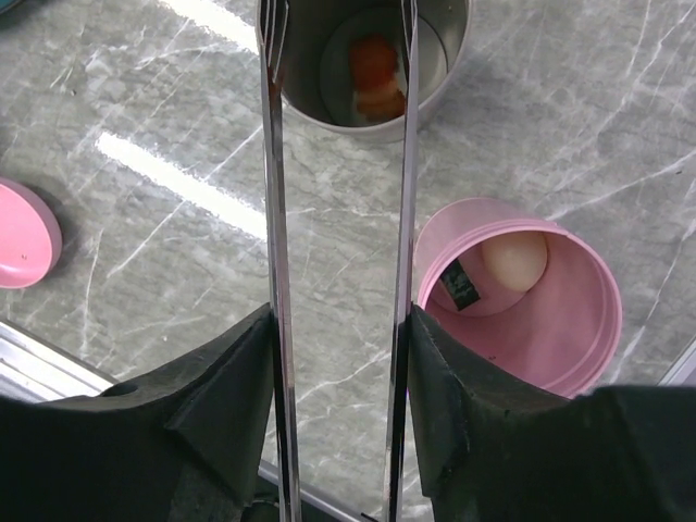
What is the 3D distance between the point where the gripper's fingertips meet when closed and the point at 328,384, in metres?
0.29

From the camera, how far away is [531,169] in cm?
35.1

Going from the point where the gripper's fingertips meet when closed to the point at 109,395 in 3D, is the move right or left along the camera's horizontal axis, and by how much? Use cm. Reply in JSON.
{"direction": "left", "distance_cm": 3.7}

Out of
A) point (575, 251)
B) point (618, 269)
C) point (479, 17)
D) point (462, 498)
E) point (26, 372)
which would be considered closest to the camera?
point (462, 498)

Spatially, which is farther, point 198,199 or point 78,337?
point 78,337

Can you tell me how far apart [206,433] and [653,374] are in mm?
423

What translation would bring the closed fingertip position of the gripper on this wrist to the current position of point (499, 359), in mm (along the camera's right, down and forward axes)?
(107, 53, 153)

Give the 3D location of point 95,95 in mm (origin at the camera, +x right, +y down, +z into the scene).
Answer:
(-237, -149, 385)

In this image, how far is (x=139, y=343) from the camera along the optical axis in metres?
0.44

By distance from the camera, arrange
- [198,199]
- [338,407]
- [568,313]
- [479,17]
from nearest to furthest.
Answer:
[568,313] → [479,17] → [198,199] → [338,407]

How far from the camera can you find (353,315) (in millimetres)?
400

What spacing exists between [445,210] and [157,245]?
0.27 metres

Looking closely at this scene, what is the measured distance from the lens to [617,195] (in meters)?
0.35

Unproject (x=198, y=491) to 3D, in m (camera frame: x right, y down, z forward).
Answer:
(-0.028, 0.042, 0.076)

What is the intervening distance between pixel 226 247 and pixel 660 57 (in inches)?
15.29

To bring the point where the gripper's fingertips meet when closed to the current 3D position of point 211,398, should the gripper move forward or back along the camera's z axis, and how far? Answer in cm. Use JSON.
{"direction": "back", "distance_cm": 6.8}

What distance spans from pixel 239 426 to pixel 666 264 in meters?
0.39

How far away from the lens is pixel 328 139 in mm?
367

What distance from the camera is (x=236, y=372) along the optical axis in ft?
0.32

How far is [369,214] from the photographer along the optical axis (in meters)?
0.38

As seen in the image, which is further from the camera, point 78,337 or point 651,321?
point 78,337

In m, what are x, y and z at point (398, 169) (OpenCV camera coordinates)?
(0.036, -0.076, 0.365)

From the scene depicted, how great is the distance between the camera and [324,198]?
0.38m

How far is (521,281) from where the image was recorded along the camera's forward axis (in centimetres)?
33.7

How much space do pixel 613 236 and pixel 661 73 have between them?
0.13 meters

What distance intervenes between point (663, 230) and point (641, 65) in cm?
13.1

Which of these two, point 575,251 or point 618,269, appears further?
point 618,269
